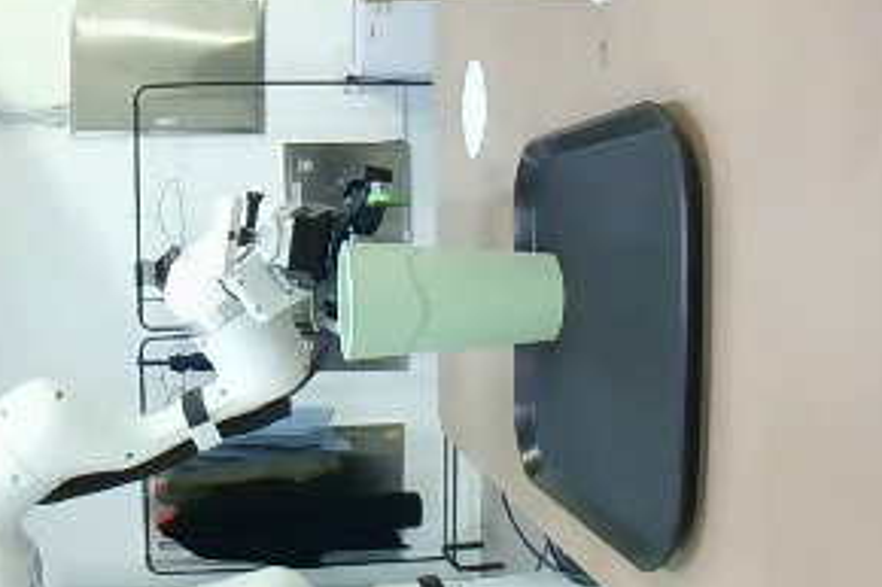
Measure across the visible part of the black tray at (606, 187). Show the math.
Physical size ≈ 26.3 cm
Opposite edges: (608, 117), (608, 542)
Size in the image = 542 - 117 = 425 px
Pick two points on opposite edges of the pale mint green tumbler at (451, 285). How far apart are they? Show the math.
Physical size ≈ 6.9 cm
Opposite edges: (451, 250), (451, 348)
Size in the image = 348 - 250 = 98 px
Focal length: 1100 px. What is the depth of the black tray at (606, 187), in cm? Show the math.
Distance = focal length · physical size / size in the image = 1100 · 26.3 / 425 = 68.1 cm
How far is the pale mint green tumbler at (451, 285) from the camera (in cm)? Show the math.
Distance = focal length · physical size / size in the image = 1100 · 6.9 / 98 = 77.4 cm
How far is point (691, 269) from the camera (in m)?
0.544
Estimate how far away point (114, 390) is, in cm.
439.7
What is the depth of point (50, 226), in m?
4.337
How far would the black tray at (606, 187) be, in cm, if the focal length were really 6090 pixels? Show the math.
Distance = focal length · physical size / size in the image = 6090 · 26.3 / 425 = 376.9 cm
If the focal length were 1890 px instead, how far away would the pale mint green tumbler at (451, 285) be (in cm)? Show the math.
Distance = focal length · physical size / size in the image = 1890 · 6.9 / 98 = 133.1 cm
